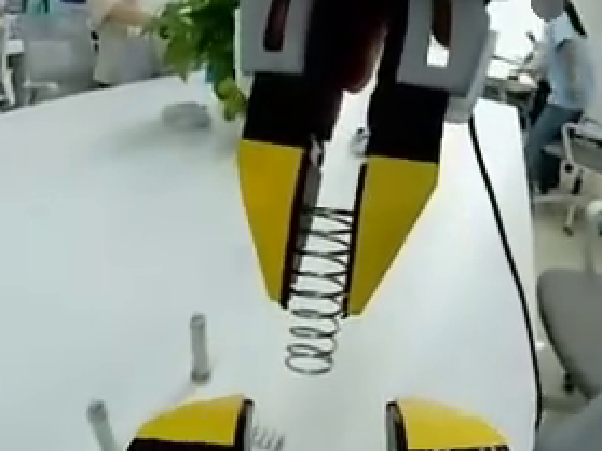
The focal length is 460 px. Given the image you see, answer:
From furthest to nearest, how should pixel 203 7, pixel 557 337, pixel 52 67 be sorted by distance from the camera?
pixel 52 67 → pixel 557 337 → pixel 203 7

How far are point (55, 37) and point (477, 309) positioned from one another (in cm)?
281.5

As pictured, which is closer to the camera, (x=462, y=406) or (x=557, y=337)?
(x=462, y=406)

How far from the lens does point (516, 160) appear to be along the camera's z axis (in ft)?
3.181

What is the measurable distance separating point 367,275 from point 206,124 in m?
0.890

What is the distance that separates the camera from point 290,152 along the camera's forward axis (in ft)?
0.425

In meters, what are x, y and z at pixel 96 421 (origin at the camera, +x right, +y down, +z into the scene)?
(-0.118, 0.114, 0.226)

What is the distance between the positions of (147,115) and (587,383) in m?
1.120

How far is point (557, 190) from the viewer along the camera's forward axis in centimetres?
310.6

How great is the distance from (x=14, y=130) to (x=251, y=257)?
0.720 meters

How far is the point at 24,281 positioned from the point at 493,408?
1.491ft

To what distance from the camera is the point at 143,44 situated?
1482 mm

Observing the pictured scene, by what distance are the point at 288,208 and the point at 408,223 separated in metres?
0.034

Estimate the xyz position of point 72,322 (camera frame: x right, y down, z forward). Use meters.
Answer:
(-0.207, 0.090, 0.371)

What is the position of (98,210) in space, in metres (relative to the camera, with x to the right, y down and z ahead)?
(-0.271, -0.017, 0.566)

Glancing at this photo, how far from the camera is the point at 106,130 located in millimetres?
898

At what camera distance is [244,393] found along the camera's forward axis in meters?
0.328

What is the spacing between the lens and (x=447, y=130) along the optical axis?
3.752 ft

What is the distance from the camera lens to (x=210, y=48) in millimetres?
744

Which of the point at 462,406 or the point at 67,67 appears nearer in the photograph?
the point at 462,406

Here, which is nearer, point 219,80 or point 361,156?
point 219,80

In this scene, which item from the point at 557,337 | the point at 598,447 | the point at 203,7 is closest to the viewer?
the point at 598,447

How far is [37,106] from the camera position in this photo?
1.052 meters
